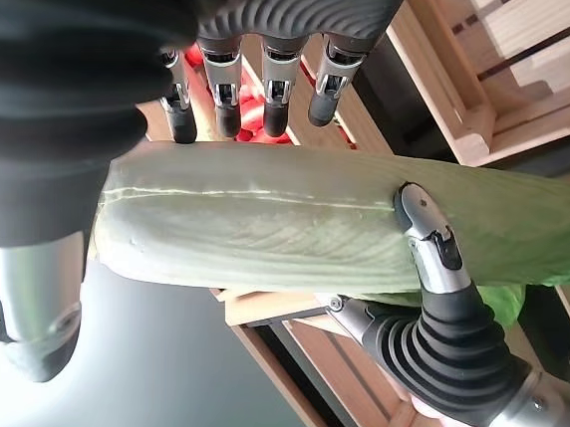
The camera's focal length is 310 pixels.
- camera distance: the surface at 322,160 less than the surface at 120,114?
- Nope.
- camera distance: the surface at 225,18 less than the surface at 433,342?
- Yep.
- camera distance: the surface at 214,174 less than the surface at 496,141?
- Yep.
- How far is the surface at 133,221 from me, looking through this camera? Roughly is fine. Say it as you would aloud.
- Thirteen centimetres.
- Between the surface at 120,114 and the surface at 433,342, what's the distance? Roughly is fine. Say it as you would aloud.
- Nineteen centimetres.
